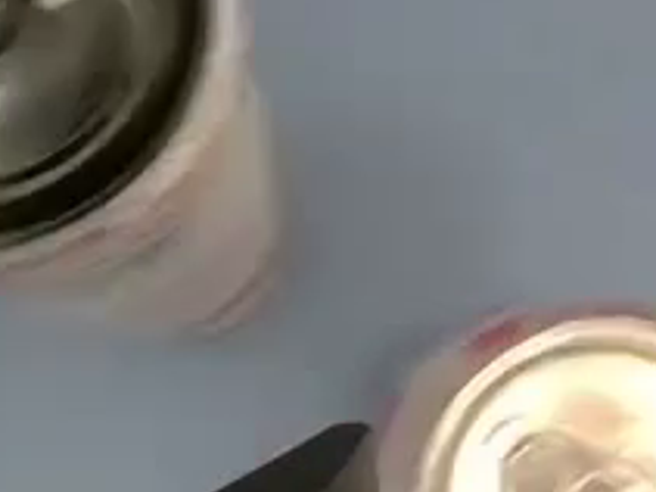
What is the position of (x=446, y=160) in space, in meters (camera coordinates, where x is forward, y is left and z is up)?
(0.270, -0.032, 0.023)

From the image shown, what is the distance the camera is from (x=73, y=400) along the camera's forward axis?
0.264 metres

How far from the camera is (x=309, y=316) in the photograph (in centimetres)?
26.6

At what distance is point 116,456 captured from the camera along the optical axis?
263 millimetres

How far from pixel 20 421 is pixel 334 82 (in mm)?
114

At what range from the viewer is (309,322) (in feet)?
0.873

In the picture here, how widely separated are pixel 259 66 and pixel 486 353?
145 mm

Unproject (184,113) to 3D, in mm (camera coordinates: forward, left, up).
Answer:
(112, 14, 14)

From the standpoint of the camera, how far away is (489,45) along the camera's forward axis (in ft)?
0.897

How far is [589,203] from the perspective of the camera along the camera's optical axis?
0.882ft

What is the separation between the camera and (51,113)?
4.47 inches

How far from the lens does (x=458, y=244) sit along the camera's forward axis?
0.879 feet

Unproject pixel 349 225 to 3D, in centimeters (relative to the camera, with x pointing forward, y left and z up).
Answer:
(26.9, -0.7, 0.5)

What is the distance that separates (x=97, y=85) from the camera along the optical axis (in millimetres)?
114
